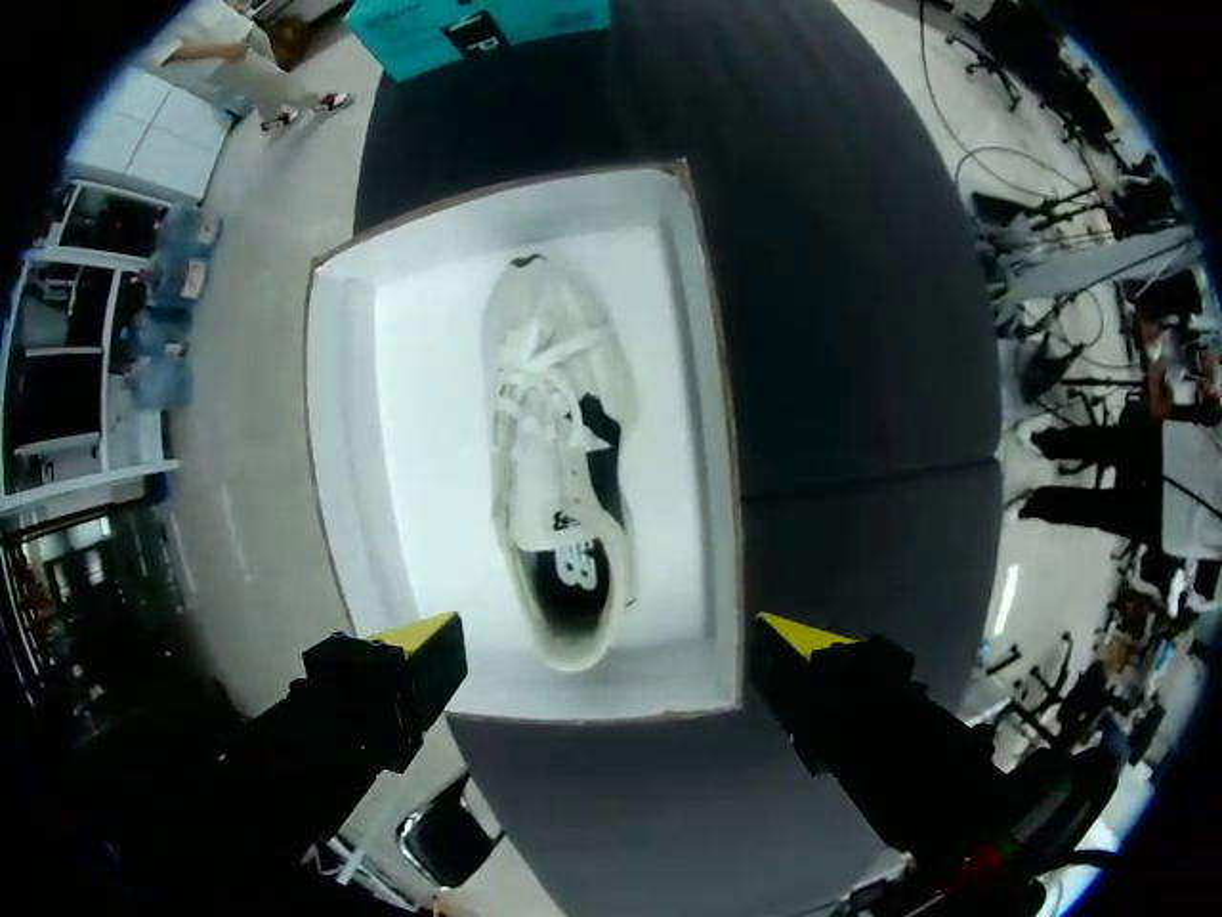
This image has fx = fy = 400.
> What's the sneaker at column 562, row 392's width in meters? Return JSON.
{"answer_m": 0.082}
> Which would the camera see as farther away: the sneaker at column 562, row 392 or the white shoebox at column 401, row 444? Return JSON.
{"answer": "white shoebox"}
